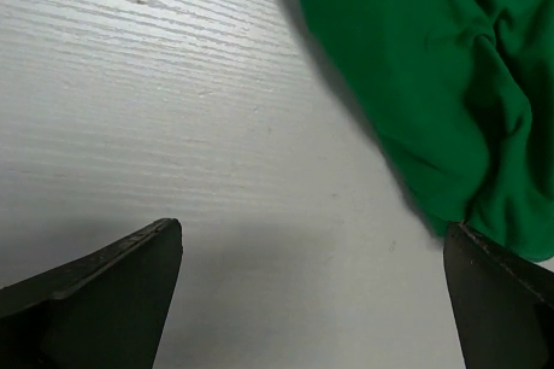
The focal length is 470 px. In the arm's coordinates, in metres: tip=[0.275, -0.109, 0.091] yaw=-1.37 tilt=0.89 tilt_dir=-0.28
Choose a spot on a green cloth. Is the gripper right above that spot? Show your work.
Green cloth: pixel (522, 34)
Going straight down, the gripper lands at: (234, 196)
Error right in the picture ≈ 0.142 m
Error up in the picture ≈ 0.077 m
Picture right, in the arm's axes = (cos(yaw), sin(yaw)) = (cos(-1.37), sin(-1.37)) = (0.199, -0.980)
Picture up, in the arm's axes = (-sin(yaw), cos(yaw)) = (0.980, 0.199)
Move = error right × picture right + error up × picture up = 0.142 × (0.199, -0.980) + 0.077 × (0.980, 0.199) = (0.104, -0.124) m
New position = tip + move = (0.275, -0.109) + (0.104, -0.124) = (0.379, -0.233) m
Distance to move = √(0.104² + (-0.124)²) = 0.162 m
Lined up (within 0.02 m)? 0.162 ≥ 0.02, so no
